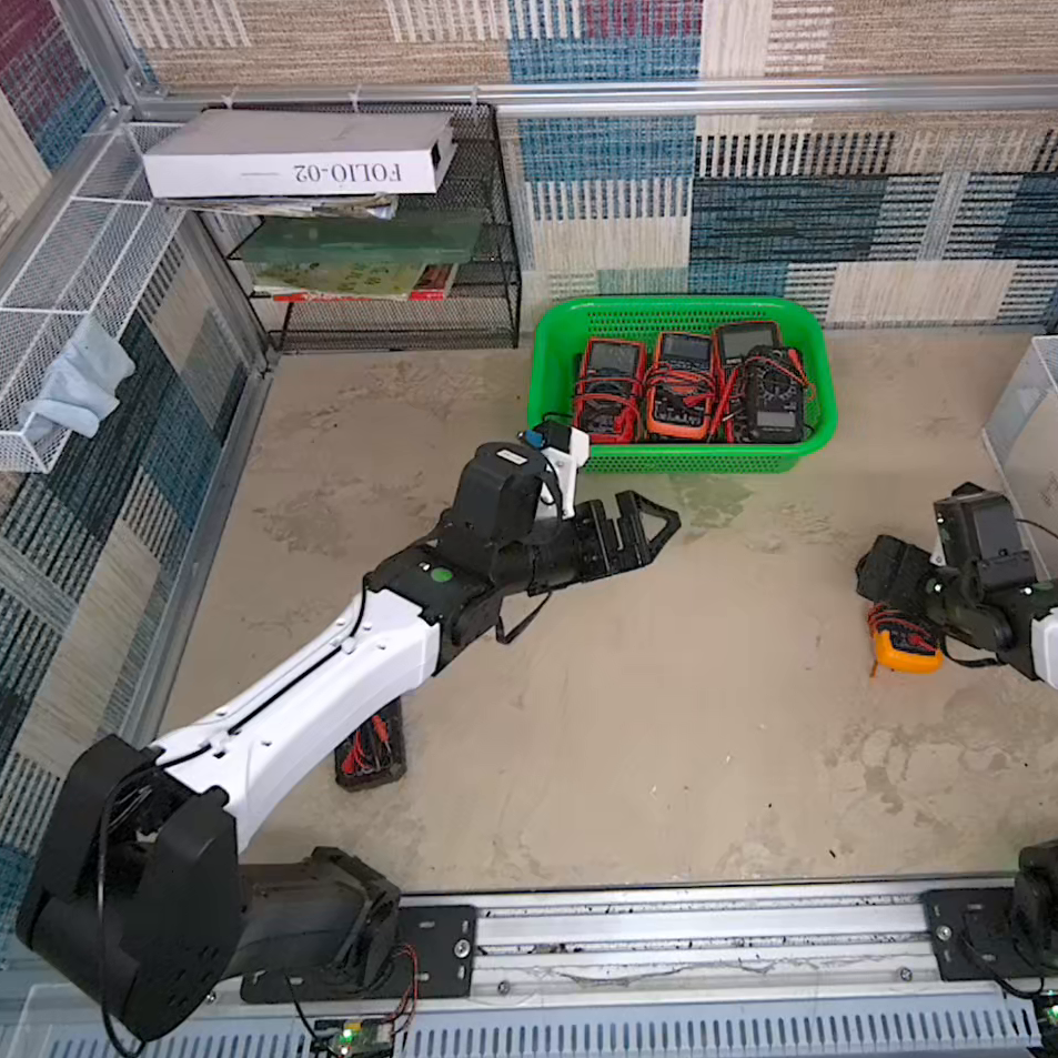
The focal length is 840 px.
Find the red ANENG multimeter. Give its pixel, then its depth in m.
(739, 341), 1.085 m
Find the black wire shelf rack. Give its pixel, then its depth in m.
(490, 299), 1.034 m
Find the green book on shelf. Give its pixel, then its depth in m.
(321, 254), 0.955 m
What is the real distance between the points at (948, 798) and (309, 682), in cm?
64.5
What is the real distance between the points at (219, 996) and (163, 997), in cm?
40.7
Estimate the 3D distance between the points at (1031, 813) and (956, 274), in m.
0.710
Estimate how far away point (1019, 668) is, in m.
0.652
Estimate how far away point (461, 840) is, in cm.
82.0
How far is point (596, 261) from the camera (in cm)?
117.0
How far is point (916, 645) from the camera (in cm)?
88.4
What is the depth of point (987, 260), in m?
1.187
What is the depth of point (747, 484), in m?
1.066
